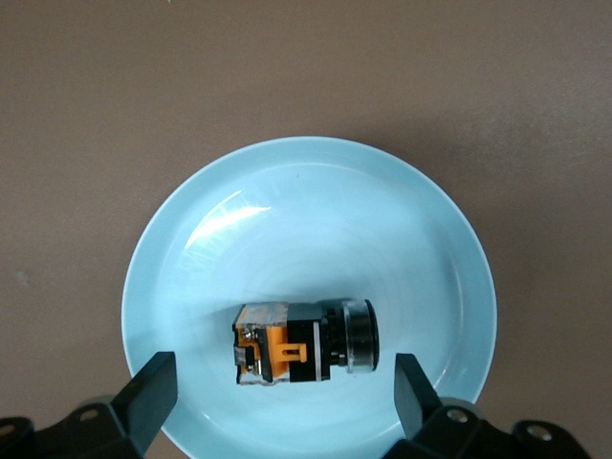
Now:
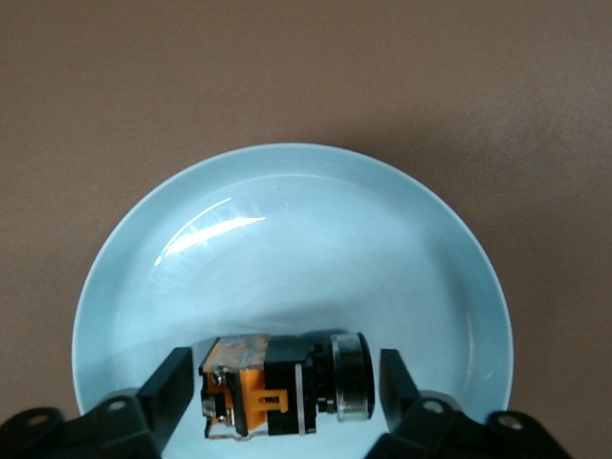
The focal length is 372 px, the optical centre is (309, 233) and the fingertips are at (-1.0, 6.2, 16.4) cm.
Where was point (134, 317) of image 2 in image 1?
[171, 286]
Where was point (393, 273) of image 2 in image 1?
[395, 250]
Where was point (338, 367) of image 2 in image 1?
[349, 327]
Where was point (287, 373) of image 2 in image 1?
[306, 329]
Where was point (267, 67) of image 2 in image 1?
[287, 69]
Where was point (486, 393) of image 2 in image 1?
[472, 354]
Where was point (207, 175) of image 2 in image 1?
[236, 163]
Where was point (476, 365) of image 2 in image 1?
[465, 330]
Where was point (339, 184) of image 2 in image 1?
[350, 171]
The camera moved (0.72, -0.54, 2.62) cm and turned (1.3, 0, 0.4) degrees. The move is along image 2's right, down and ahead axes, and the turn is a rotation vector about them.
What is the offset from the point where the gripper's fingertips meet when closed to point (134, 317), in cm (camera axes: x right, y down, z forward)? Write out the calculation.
Same point in image 1: (171, 286)
Lens distortion: small
Without the rotation = (171, 286) rotated by (-1.3, 0, -0.4) degrees = (171, 296)
Shift in x = 171 - 134 = 37 px
Pixels from centre = 171 - 309 = -138 px
Depth = (focal length * move right - pixels from centre * move ahead) / shift = (372 * 0.72 - (-138) * 2.62) / 37 = (267.84 - (-361.56)) / 37 = 629.4 / 37 = 17.0 cm
Right of the camera = (x - centre x) * depth / focal length = (134 - 309) * 17.0 / 372 = -8.0 cm
Down from the camera = (y - centre y) * depth / focal length = (317 - 233) * 17.0 / 372 = 3.8 cm
From the fingertips = (right, down, depth) - fingertips = (-8.0, 3.8, 17.0) - (-1.0, 6.2, 16.4) = (-7.0, -2.4, 0.6) cm
Between the fingers? no
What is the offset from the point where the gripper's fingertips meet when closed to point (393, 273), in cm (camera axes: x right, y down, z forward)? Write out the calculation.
Same point in image 1: (395, 250)
Lens distortion: small, but the shift is too small to rely on once the turn is undone
Depth ~ 16.3 cm
Right of the camera = (x - centre x) * depth / focal length = (393 - 309) * 16.3 / 372 = 3.7 cm
Down from the camera = (y - centre y) * depth / focal length = (273 - 233) * 16.3 / 372 = 1.8 cm
From the fingertips = (right, down, depth) - fingertips = (3.7, 1.8, 16.3) - (-1.0, 6.2, 16.4) = (4.7, -4.4, -0.1) cm
Between the fingers? no
